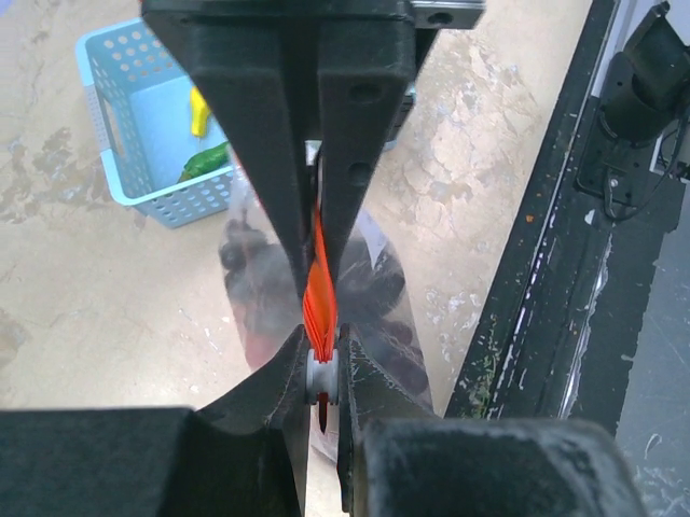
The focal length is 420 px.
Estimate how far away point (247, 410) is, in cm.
7.6
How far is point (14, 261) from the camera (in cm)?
43.9
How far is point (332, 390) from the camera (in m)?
0.117
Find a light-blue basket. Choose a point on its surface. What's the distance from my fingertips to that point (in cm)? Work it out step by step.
Where the fingertips would meet: at (327, 332), depth ≈ 14.8 cm
Light-blue basket: at (137, 88), depth ≈ 49.5 cm
Forward = object depth - fingertip depth = 49.5 - 14.8 = 34.7 cm
Right of the fingertips ≈ -24.6 cm
Down from the fingertips ≈ -23.2 cm
Total distance = √(forward² + right² + down²) = √(34.7² + (-24.6)² + (-23.2)²) = 48.5 cm
